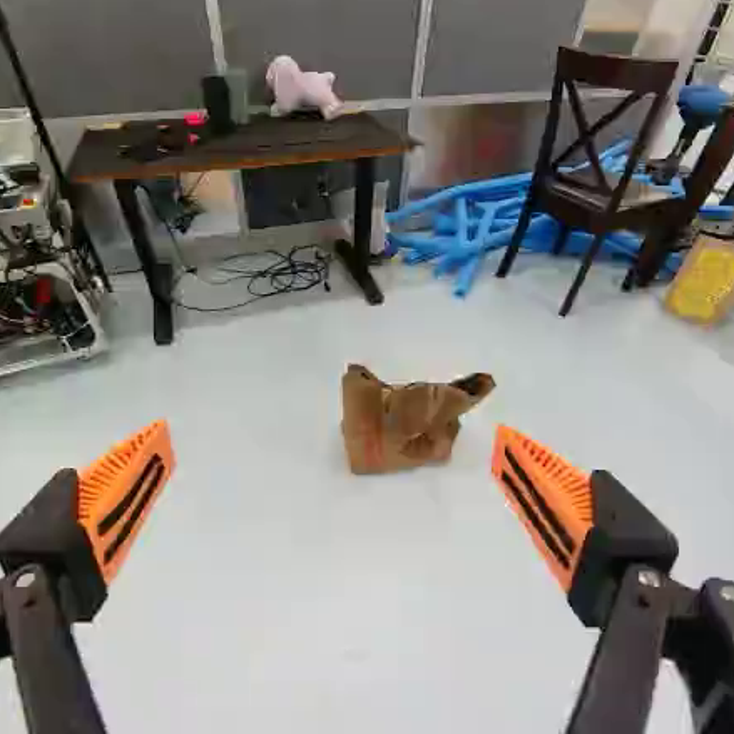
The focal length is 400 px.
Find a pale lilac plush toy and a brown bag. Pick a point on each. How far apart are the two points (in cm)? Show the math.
Pale lilac plush toy: pixel (296, 89), depth ≈ 150.9 cm
Brown bag: pixel (397, 428), depth ≈ 104.0 cm
Gap in the image plane ≈ 123.4 cm
Depth gap = 150.9 − 104.0 = 46.9 cm
Total distance = √(gap in the image plane² + depth gap²) = √(123.4² + 46.9²) = 132.0 cm
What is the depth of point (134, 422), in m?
1.245
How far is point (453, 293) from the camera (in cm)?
180.6
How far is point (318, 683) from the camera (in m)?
0.774
